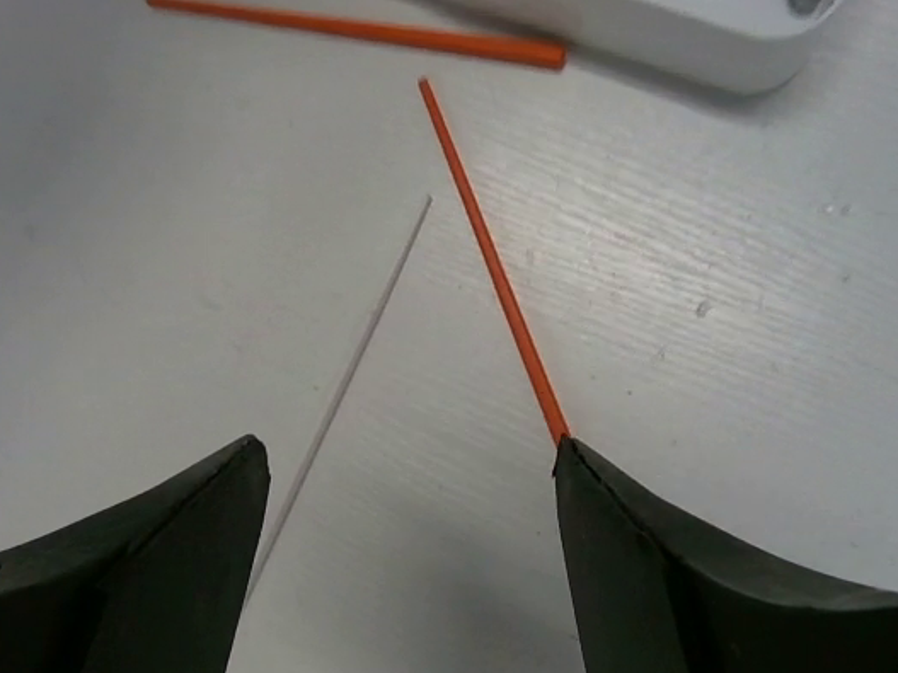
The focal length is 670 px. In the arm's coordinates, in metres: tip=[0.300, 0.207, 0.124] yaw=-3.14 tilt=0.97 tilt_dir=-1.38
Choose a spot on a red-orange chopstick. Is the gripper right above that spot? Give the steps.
Red-orange chopstick: pixel (523, 51)
Going straight down, the gripper lands at: (496, 437)
Error right in the image ~ 0.011 m
Error up in the image ~ 0.145 m
Image right, in the arm's axes = (cos(yaw), sin(yaw)) = (cos(-3.14), sin(-3.14)) = (-1.000, -0.002)
Image up, in the arm's axes = (-sin(yaw), cos(yaw)) = (0.002, -1.000)
Move = error right * image right + error up * image up = 0.011 * (-1.000, -0.002) + 0.145 * (0.002, -1.000) = (-0.011, -0.145) m
New position = tip + move = (0.300, 0.207) + (-0.011, -0.145) = (0.289, 0.062) m
Distance to move = sqrt((-0.011)**2 + (-0.145)**2) = 0.145 m
Lined up (within 0.02 m)? 0.145 >= 0.02, so no
